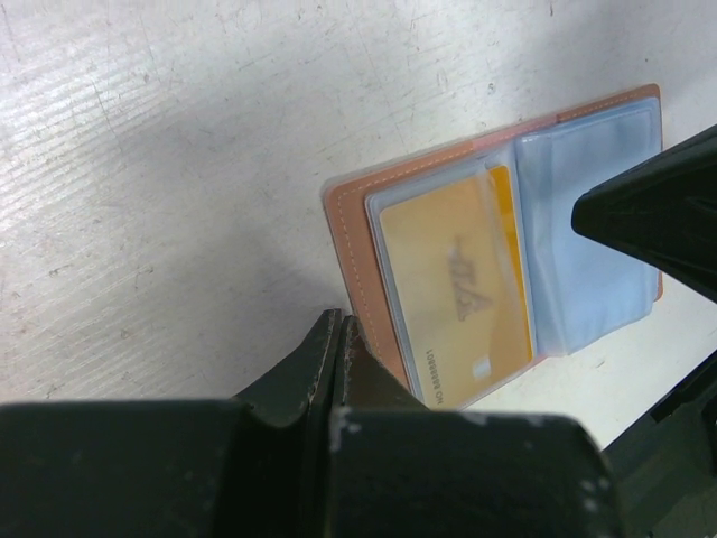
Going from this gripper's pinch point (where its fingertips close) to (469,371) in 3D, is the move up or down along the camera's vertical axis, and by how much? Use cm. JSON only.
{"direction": "down", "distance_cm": 2.2}

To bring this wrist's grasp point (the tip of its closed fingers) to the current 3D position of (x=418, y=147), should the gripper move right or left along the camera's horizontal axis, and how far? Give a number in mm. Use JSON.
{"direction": "right", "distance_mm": 26}

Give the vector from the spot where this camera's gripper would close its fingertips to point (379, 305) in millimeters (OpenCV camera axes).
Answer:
(13, -6, 9)

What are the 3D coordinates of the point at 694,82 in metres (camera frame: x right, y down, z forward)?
(0.156, -0.089, 0.202)

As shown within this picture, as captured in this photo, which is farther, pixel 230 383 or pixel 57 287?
pixel 230 383

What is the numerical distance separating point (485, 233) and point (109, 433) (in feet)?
0.497

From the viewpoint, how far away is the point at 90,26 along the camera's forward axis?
10.7 cm

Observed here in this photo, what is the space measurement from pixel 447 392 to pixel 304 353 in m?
0.091

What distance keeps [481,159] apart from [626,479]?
226 millimetres

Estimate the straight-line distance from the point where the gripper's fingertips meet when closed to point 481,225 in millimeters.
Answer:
64

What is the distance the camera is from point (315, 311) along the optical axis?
0.494 ft

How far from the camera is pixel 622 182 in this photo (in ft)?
0.418

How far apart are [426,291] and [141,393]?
10.0cm

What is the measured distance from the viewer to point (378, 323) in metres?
0.160

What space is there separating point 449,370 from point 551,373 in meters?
0.067

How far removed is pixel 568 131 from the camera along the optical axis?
0.169m

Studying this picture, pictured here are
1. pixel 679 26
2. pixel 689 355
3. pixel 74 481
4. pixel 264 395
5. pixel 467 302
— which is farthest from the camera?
pixel 689 355

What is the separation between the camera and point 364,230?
15.0cm

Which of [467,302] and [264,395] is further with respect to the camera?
[467,302]

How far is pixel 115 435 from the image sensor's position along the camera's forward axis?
3.2cm

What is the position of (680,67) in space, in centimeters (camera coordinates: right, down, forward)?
(14.6, -9.2, 19.5)

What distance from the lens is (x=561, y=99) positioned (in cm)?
17.3

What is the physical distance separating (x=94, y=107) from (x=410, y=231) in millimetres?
100

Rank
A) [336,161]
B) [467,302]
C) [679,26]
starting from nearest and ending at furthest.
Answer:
[336,161]
[467,302]
[679,26]

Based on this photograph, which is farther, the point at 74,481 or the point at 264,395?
the point at 264,395

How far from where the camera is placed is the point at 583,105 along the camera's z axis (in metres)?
0.178

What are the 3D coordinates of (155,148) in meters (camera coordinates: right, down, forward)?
(-0.055, -0.034, 0.120)
